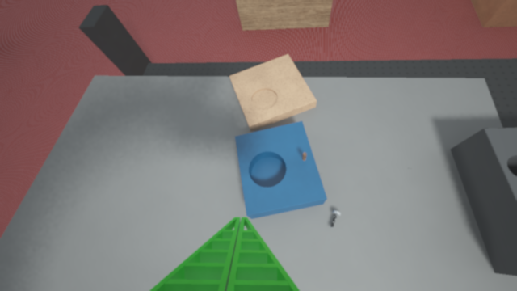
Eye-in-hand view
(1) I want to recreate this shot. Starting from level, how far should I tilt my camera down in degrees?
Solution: 63 degrees
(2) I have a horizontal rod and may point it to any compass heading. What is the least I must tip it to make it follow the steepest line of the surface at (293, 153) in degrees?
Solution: 0 degrees
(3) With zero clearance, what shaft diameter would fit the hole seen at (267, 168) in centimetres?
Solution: 4.8 centimetres
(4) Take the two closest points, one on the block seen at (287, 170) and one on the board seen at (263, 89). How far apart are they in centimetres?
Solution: 2.2 centimetres
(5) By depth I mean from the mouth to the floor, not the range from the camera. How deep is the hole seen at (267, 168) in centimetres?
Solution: 2.0 centimetres
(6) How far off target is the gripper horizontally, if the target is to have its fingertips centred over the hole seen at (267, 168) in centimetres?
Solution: 7.4 centimetres
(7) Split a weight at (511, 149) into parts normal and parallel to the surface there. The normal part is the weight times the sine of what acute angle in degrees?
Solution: 90 degrees
